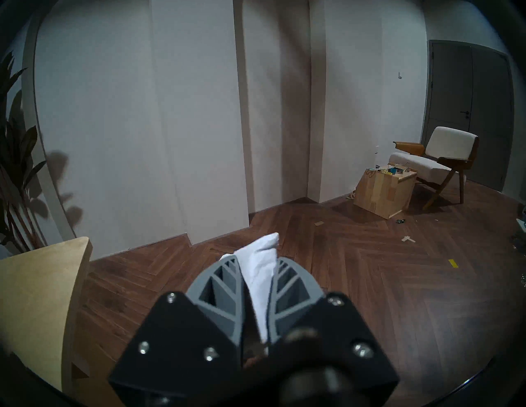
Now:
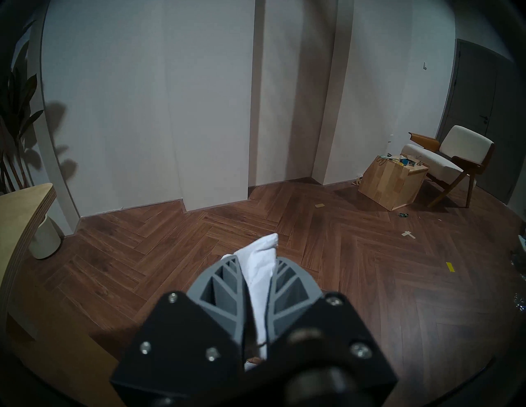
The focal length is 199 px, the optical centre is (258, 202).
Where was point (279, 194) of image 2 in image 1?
[279, 218]
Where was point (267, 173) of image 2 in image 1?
[264, 199]
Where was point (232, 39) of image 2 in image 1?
[219, 82]
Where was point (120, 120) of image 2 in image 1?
[122, 165]
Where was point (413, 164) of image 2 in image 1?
[401, 172]
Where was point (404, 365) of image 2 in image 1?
[421, 364]
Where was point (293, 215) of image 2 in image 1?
[296, 236]
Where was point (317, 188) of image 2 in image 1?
[314, 207]
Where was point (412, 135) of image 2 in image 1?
[396, 143]
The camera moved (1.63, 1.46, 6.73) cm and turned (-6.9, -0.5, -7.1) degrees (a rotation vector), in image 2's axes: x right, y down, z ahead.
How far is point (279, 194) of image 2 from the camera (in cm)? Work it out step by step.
Match in image 1: (279, 218)
Lens distortion: small
Without the rotation = (279, 218) rotated by (6.9, 0.5, 7.1) degrees = (280, 197)
Shift in y = 197 - 194 = 3 px, too small to triangulate
Depth: about 172.3 cm
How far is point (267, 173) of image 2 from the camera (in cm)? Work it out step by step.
Match in image 1: (264, 199)
Lens distortion: small
Without the rotation = (264, 199) rotated by (6.9, 0.5, 7.1) degrees = (268, 176)
Shift in y = 176 - 173 = 3 px, too small to triangulate
Depth: about 183.9 cm
